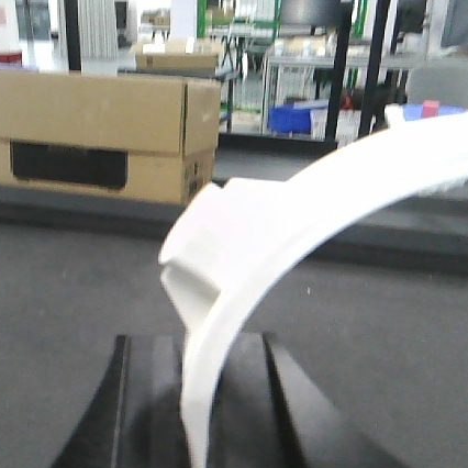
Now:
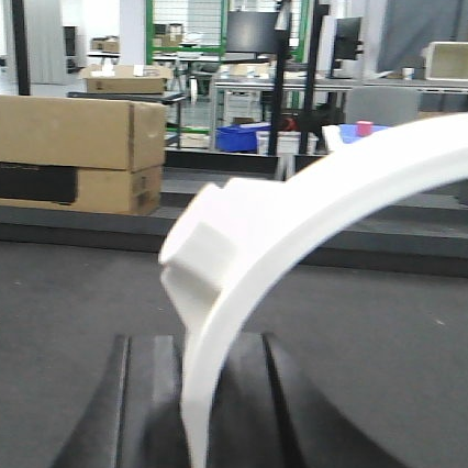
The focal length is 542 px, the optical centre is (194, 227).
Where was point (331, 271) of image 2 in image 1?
[400, 274]
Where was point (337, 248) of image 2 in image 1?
[406, 250]
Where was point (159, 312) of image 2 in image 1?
hidden
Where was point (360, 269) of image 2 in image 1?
[434, 272]
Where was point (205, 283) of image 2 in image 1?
moved
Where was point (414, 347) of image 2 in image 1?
out of view
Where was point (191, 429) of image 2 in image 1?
moved
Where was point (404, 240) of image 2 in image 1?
out of view
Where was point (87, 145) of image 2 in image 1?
[138, 129]
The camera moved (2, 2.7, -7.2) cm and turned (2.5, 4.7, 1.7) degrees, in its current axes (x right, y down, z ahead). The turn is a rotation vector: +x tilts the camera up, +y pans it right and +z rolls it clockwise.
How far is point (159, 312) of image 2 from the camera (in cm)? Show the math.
In image 1: hidden, so can't triangulate
Estimated depth ~ 88.5 cm
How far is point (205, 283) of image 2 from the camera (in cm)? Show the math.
In image 1: it moved, so can't triangulate
Estimated depth ~ 8.7 cm
